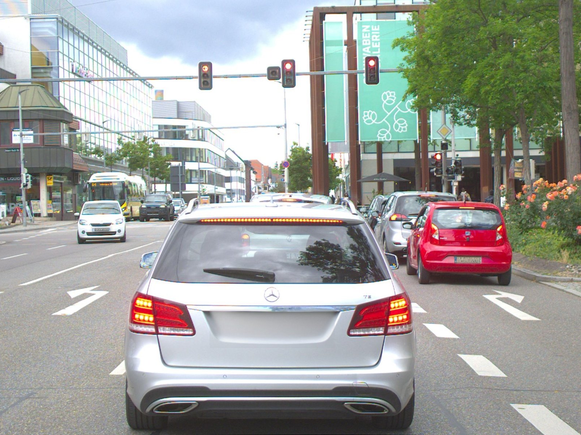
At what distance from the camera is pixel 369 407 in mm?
6947

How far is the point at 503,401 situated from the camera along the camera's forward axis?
361 inches

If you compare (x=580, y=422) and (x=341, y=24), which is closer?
(x=580, y=422)

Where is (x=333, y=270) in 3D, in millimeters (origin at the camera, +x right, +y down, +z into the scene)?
(247, 300, 7123)

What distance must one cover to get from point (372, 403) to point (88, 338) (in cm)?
682

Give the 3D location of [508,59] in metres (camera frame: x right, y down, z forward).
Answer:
(5.80, -4.16, 32.95)

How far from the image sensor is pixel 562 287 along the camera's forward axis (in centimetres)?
2134

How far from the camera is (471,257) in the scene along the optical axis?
21.4 metres

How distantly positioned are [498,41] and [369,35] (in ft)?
123

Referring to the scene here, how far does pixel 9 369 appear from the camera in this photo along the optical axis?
10912 millimetres

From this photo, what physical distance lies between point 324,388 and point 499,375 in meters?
4.14

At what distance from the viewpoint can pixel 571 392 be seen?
980 centimetres

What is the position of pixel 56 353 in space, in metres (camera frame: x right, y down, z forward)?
(-2.28, 1.32, 12.14)

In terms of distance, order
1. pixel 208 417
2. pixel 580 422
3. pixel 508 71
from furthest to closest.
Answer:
pixel 508 71 > pixel 580 422 > pixel 208 417

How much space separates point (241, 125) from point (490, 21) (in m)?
41.2

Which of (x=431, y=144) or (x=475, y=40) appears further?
(x=431, y=144)

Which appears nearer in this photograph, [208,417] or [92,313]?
[208,417]

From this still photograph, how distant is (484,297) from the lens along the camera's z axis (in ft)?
62.5

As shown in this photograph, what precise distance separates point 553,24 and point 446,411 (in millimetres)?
31282

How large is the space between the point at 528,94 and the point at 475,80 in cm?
312

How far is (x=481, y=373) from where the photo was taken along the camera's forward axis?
10675mm

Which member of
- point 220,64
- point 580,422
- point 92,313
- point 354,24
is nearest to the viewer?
point 580,422

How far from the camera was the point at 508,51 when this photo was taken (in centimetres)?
3314
